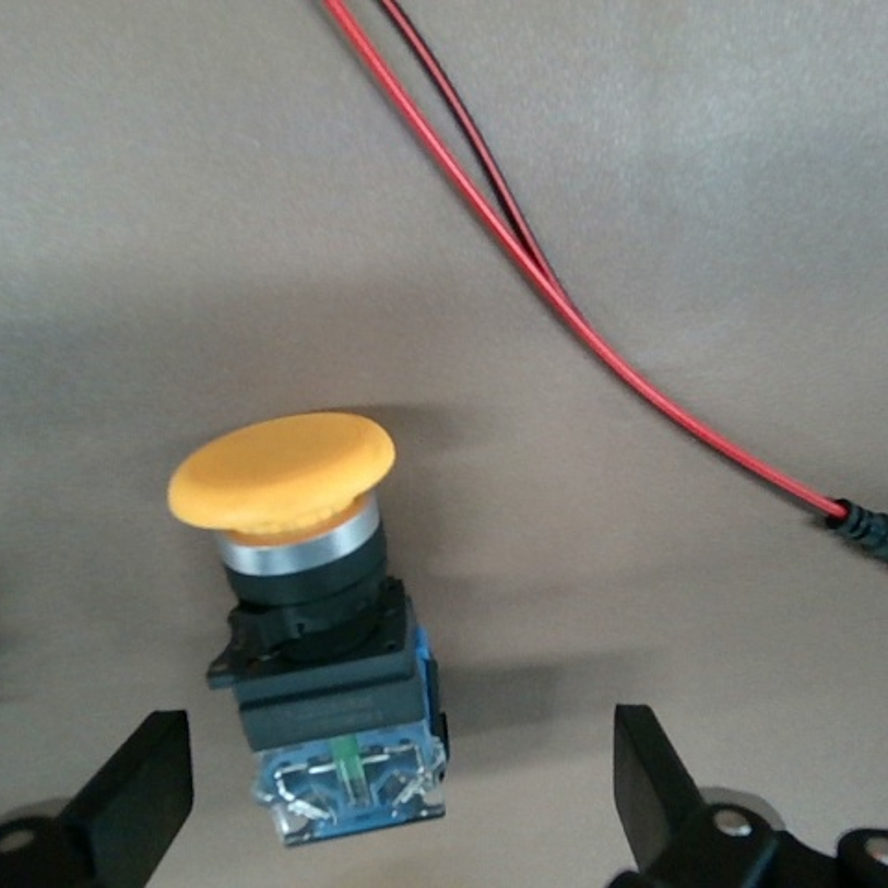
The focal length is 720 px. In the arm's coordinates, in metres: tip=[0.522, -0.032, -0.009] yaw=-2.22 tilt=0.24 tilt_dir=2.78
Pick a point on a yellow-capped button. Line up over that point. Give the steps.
Yellow-capped button: at (308, 620)
Where the gripper would land: (406, 723)
Offset right in the image: about -0.016 m
Offset up in the image: about 0.043 m
Image right, in the arm's axes = (cos(yaw), sin(yaw)) = (cos(-2.22), sin(-2.22)) = (-0.605, -0.797)
Image up, in the arm's axes = (-sin(yaw), cos(yaw)) = (0.797, -0.605)
Move = offset right * image right + offset up * image up = -0.016 * (-0.605, -0.797) + 0.043 * (0.797, -0.605) = (0.044, -0.013) m
Goal = tip + move = (0.522, -0.032) + (0.044, -0.013) = (0.566, -0.045) m
Distance to move = sqrt(0.044^2 + (-0.013)^2) = 0.046 m
Lined up already (within 0.02 m)? 0.046 >= 0.02, so no
